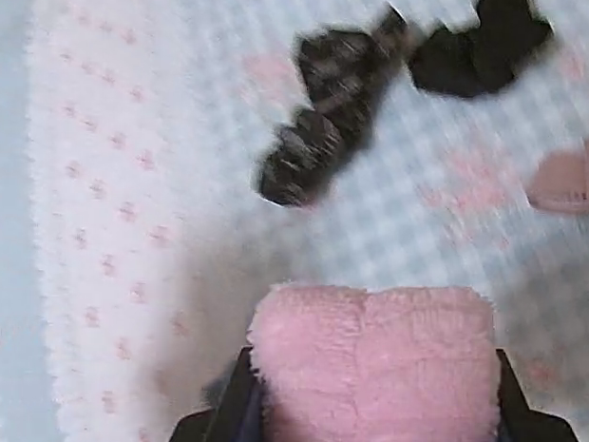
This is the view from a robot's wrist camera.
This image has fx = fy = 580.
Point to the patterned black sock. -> 332,121
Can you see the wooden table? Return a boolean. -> False
